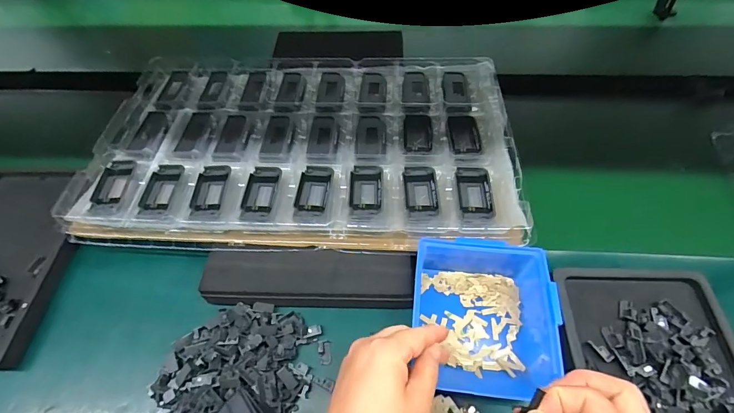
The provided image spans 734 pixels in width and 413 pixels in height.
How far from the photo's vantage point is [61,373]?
0.372 meters

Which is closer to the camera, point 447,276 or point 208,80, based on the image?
point 447,276

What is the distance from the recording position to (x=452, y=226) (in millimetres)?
388

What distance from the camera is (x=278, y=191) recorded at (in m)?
0.423

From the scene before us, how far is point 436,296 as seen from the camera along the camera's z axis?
401 mm

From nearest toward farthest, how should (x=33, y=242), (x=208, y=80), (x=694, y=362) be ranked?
(x=694, y=362) → (x=33, y=242) → (x=208, y=80)

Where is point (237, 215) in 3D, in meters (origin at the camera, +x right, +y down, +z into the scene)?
(-0.139, 0.010, 0.402)

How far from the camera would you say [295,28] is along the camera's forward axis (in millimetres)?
875

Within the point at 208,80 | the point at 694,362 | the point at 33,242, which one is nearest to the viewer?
the point at 694,362

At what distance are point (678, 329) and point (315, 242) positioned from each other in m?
0.365

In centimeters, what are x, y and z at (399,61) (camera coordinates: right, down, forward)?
(4.8, -21.2, 54.9)

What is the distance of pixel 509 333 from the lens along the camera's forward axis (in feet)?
1.240

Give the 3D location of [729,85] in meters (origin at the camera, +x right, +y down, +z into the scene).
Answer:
(0.546, -0.182, 0.563)

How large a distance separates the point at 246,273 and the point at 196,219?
80 mm

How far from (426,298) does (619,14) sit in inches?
29.39

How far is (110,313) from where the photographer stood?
15.84 inches

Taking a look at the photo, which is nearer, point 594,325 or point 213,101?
point 594,325

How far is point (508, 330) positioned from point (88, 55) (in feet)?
3.512

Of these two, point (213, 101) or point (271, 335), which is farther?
point (213, 101)

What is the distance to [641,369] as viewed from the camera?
0.338 m

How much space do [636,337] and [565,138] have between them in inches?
14.19

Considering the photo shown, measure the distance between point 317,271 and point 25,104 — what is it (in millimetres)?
781

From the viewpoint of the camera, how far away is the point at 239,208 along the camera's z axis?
41.0 cm
